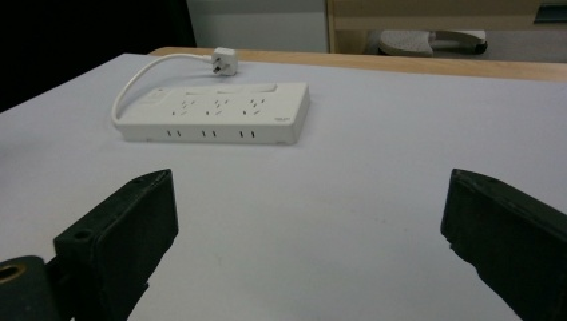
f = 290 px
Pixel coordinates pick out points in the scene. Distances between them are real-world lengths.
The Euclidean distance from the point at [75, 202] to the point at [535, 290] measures 32.7 cm.
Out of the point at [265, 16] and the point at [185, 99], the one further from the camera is the point at [265, 16].
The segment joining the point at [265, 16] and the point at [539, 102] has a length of 149.1 cm.
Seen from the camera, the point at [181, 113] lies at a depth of 32.6 cm.
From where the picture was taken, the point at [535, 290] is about 6.3 cm away.
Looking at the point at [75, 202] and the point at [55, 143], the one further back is the point at [55, 143].
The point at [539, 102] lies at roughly 27.6 cm from the camera.
